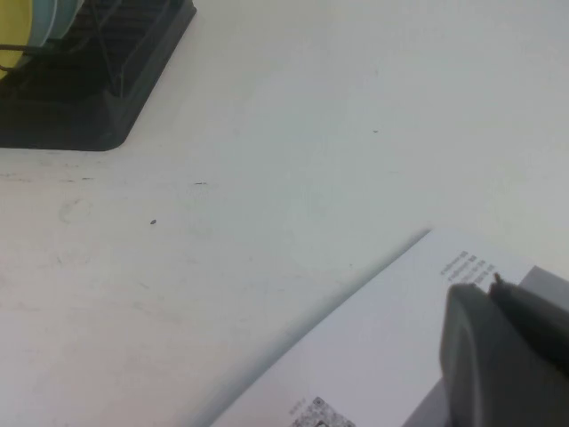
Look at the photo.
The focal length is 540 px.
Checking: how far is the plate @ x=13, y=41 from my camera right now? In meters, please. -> About 0.42m.
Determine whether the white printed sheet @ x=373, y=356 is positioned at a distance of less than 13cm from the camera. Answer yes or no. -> No.
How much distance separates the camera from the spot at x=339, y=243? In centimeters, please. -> About 32cm.
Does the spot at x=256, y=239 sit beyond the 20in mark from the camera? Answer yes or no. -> No.
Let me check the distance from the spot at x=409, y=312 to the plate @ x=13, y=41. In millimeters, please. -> About 359mm.
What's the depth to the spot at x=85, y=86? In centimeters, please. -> About 40cm.
